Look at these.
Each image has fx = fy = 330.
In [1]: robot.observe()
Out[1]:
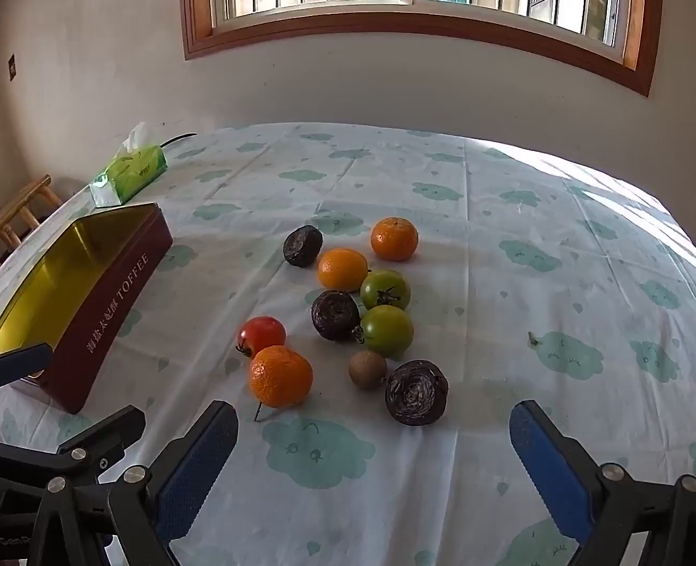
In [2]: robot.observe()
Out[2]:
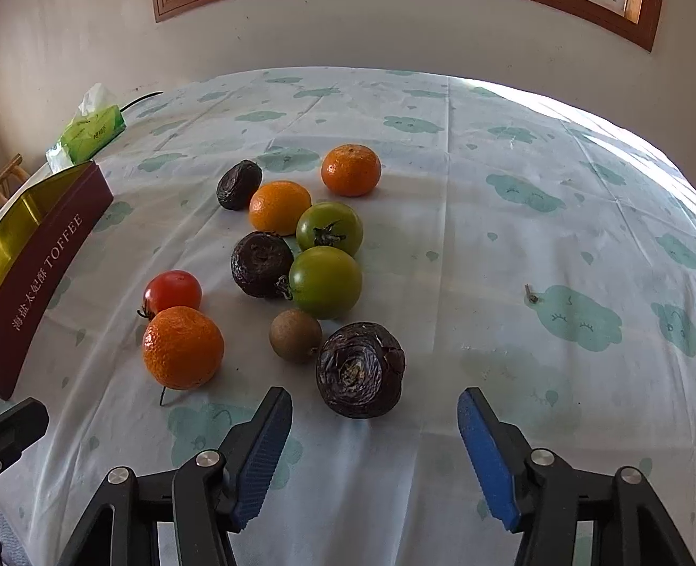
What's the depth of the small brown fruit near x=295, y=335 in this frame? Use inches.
About 5 in.
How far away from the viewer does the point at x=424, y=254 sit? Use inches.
About 7 in.
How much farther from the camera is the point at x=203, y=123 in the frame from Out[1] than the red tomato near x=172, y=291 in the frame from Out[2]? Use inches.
35 in.
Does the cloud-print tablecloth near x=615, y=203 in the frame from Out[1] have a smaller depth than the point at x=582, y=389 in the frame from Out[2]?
Nope.
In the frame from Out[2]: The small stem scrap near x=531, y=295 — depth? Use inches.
About 7 in.
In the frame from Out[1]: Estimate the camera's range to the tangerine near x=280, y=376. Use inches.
About 7 in.
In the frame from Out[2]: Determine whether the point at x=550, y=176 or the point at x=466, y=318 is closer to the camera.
The point at x=466, y=318.
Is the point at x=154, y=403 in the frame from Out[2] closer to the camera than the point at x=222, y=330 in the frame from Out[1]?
Yep.
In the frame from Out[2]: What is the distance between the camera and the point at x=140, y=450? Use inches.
About 5 in.
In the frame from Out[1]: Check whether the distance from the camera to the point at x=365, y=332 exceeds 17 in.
Nope.
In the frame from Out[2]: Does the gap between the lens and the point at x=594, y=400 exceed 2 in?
Yep.
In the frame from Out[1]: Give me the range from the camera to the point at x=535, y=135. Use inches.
About 31 in.
